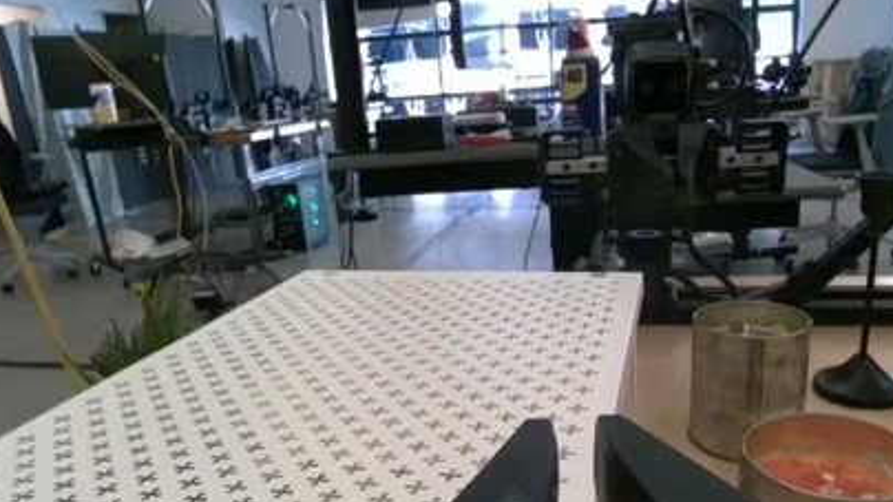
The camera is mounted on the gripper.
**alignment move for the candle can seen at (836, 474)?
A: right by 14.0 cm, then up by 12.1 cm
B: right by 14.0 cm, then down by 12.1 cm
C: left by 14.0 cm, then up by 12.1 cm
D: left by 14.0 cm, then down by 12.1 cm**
B: right by 14.0 cm, then down by 12.1 cm

